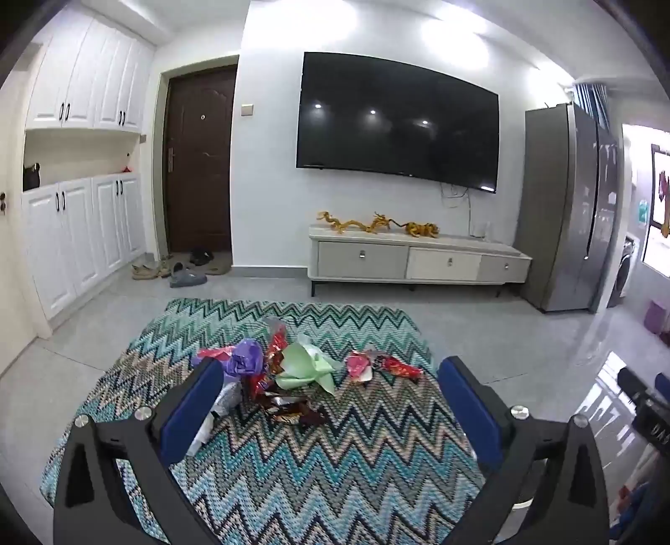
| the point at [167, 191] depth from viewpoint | 7.1 feet |
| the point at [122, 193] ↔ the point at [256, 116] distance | 4.6 feet |
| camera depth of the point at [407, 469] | 0.8 feet |
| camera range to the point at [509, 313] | 5.2 feet |
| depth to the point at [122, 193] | 5.4 feet |
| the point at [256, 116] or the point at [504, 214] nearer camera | the point at [256, 116] |
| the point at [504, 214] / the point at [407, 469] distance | 7.6 feet |
